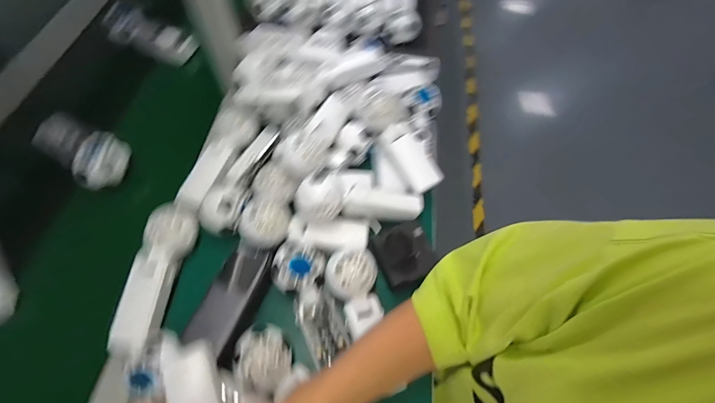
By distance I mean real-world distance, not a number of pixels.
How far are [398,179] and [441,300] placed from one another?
0.201 m

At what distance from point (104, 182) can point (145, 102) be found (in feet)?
0.758

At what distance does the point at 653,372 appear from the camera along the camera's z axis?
172 millimetres

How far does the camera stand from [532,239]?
11.05 inches

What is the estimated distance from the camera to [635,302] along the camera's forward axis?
0.614 feet

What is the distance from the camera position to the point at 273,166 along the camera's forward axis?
466 mm

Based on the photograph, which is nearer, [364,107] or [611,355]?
[611,355]

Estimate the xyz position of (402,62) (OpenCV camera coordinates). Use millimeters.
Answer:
(85, -264, 632)

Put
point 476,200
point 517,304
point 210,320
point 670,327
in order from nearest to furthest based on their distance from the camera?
1. point 670,327
2. point 517,304
3. point 210,320
4. point 476,200

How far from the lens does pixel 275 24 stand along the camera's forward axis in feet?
2.128

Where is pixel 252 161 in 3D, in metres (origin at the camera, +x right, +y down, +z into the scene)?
(-0.157, -0.060, 0.494)

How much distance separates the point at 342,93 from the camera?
54.2cm

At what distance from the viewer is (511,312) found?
27.9 centimetres

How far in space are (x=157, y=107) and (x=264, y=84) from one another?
11.27 inches

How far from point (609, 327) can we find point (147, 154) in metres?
0.722

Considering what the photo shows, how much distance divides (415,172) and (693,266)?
33.3 cm

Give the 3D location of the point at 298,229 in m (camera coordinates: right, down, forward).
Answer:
(-0.081, 0.038, 0.450)

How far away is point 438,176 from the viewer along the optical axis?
18.63 inches

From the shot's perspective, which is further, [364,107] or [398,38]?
[398,38]

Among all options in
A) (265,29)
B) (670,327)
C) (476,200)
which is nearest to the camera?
(670,327)

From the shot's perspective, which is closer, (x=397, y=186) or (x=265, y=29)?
(x=397, y=186)

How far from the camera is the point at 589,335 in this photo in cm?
20.4

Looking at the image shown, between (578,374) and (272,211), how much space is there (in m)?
0.357
